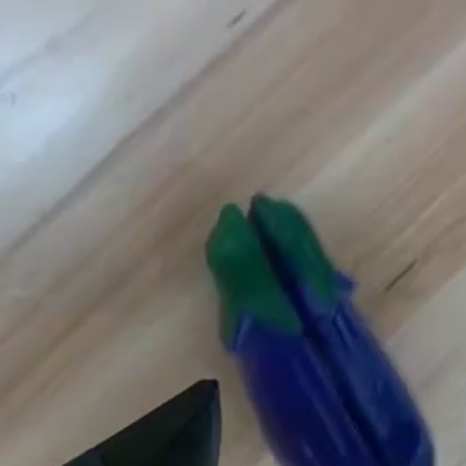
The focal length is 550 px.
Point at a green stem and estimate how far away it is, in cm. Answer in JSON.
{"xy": [253, 282], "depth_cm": 10.5}
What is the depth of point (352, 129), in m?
0.126
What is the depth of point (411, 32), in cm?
12.5
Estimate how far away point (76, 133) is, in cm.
11.2
